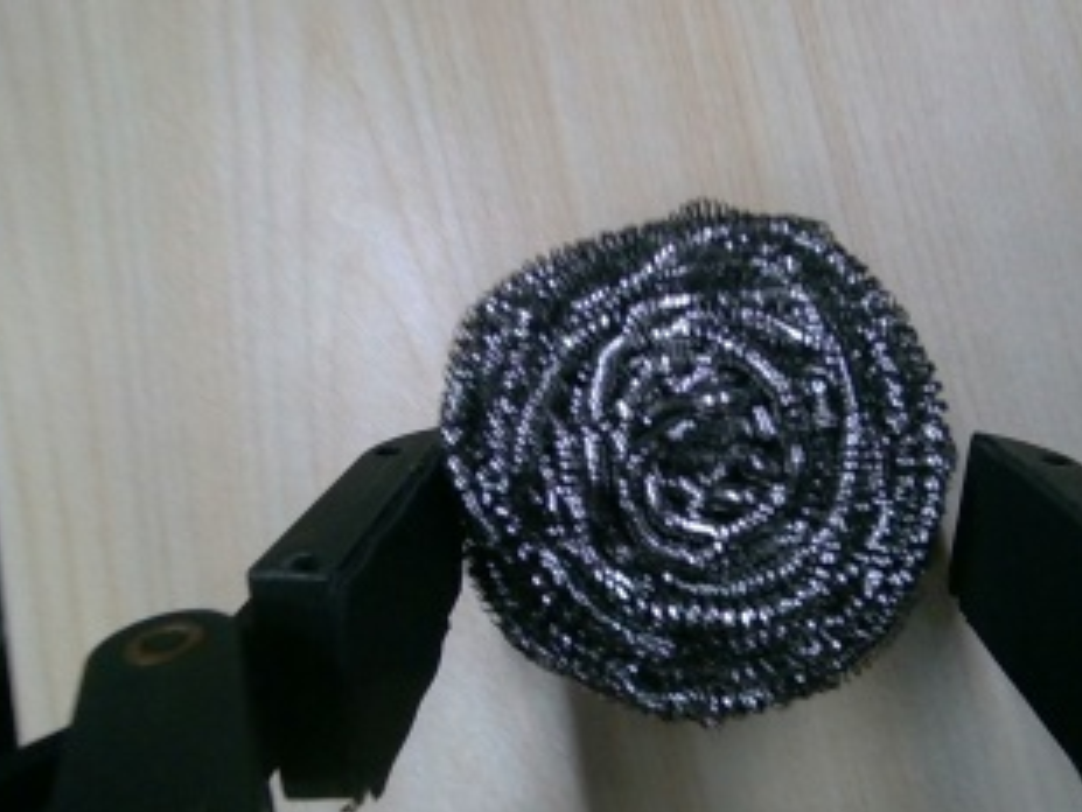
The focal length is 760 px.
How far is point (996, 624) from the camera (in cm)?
8.5
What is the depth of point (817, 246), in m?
0.084
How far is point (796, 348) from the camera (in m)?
0.079
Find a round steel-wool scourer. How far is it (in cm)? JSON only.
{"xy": [698, 446], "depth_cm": 7.8}
